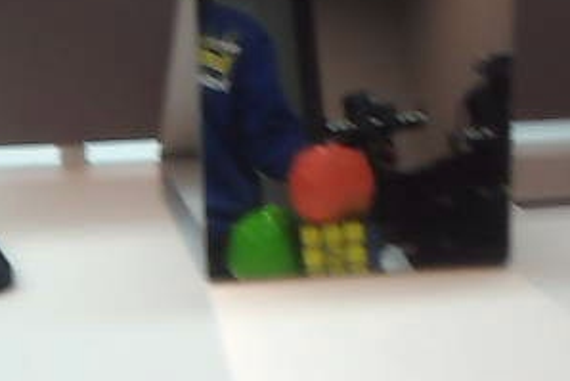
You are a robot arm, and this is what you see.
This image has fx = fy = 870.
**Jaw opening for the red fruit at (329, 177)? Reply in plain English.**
A gripper closing on the red fruit at (329, 177) needs an opening of about 53 mm.

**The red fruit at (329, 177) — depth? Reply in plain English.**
The red fruit at (329, 177) lies at roughly 532 mm from the camera.

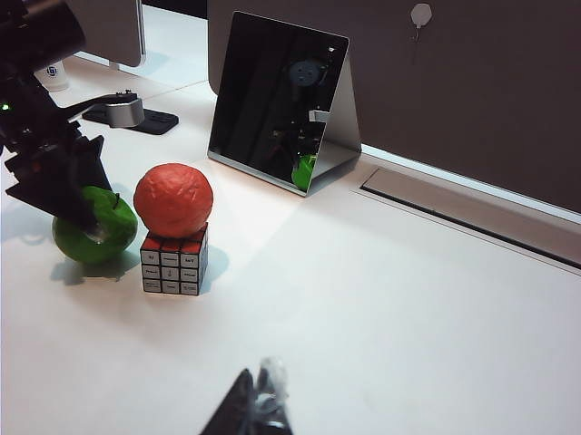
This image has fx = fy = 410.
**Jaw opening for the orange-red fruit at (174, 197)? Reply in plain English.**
A gripper closing on the orange-red fruit at (174, 197) needs an opening of about 72 mm.

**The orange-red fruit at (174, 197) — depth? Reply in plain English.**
The orange-red fruit at (174, 197) lies at roughly 384 mm from the camera.

